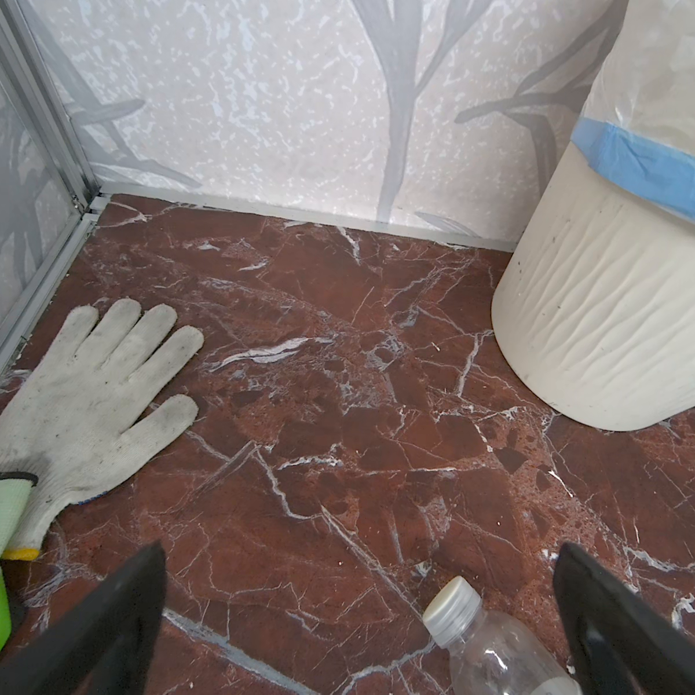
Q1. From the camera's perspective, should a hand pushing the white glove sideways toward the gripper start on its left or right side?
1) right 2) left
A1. 2)

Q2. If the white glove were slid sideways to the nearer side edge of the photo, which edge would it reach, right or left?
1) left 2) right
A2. 1)

